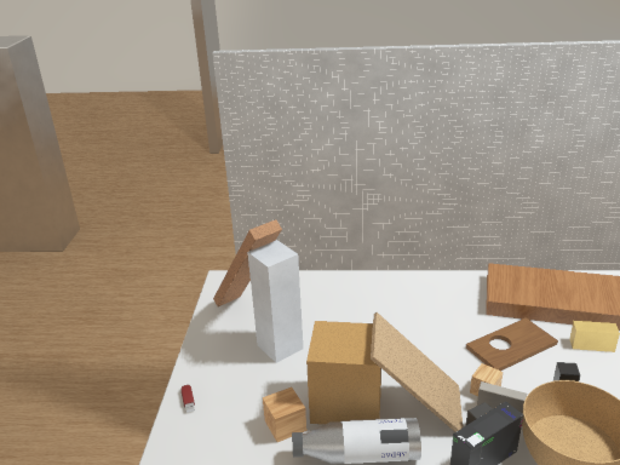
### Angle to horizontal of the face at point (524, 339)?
About 0 deg

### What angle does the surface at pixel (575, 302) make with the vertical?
About 90 deg

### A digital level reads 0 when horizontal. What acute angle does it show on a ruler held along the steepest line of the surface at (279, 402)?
About 0 deg

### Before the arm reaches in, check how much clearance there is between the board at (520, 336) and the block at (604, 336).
About 0.8 in

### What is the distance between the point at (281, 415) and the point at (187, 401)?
About 6.2 in

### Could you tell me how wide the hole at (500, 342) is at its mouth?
About 1.3 in

